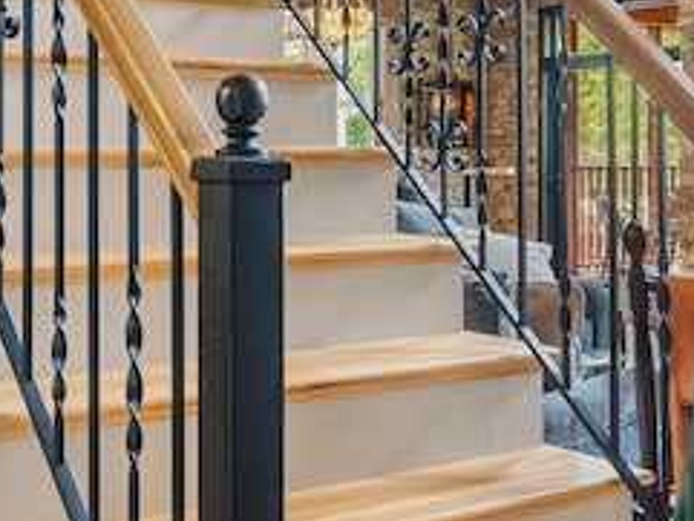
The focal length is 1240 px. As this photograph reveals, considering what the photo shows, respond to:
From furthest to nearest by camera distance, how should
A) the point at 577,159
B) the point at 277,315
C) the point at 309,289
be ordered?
the point at 577,159 → the point at 309,289 → the point at 277,315

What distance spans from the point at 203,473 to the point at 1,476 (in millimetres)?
733

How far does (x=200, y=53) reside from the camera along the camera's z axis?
10.1 feet

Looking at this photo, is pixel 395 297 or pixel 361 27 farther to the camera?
pixel 361 27

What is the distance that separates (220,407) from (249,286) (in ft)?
0.45

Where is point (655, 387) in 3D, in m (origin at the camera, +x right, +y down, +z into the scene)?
(0.64, 0.26, 2.69)

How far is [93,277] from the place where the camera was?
5.45 ft

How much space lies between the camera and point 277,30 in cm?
319

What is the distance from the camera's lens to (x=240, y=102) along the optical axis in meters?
1.38

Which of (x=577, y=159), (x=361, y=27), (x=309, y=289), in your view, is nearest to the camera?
(x=309, y=289)

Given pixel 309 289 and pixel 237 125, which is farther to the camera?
pixel 309 289

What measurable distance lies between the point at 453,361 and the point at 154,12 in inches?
45.7

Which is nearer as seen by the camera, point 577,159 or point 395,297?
point 395,297

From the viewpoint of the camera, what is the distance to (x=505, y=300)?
265 cm

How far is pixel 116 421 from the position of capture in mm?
2077

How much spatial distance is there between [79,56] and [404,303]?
0.92 metres

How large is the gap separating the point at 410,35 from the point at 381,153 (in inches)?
12.8

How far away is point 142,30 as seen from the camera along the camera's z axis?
1590 mm

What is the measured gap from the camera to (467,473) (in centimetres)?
245

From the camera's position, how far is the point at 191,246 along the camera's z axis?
8.48ft

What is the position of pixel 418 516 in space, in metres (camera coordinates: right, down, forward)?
(0.12, 0.44, 2.17)

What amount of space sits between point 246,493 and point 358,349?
127 cm

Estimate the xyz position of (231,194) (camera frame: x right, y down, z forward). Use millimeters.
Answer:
(-127, -73, 1349)
